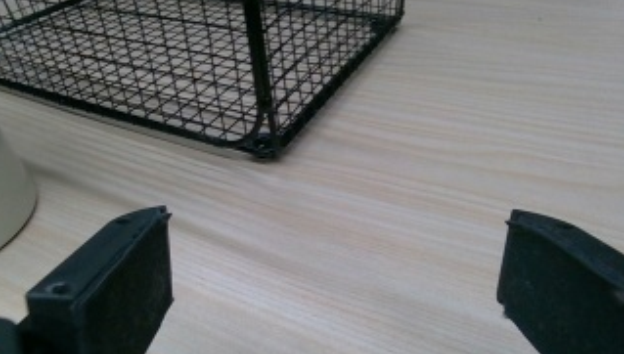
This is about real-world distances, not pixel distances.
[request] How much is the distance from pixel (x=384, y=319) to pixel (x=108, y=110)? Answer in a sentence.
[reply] The distance from pixel (x=384, y=319) to pixel (x=108, y=110) is 20.2 cm.
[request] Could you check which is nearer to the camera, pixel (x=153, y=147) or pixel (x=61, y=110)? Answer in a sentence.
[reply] Out of pixel (x=153, y=147) and pixel (x=61, y=110), closest to the camera is pixel (x=153, y=147).
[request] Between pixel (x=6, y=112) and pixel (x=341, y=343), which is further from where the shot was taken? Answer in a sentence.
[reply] Of pixel (x=341, y=343) and pixel (x=6, y=112), the more distant from the viewpoint is pixel (x=6, y=112).
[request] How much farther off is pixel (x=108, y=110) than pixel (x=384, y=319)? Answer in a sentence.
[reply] The depth of pixel (x=108, y=110) exceeds that of pixel (x=384, y=319) by 10.5 cm.
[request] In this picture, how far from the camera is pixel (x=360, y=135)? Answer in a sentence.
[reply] Measured from the camera, pixel (x=360, y=135) is 23.2 cm away.
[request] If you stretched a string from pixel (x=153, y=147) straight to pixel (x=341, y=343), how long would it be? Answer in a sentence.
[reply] The segment joining pixel (x=153, y=147) and pixel (x=341, y=343) has a length of 15.3 cm.
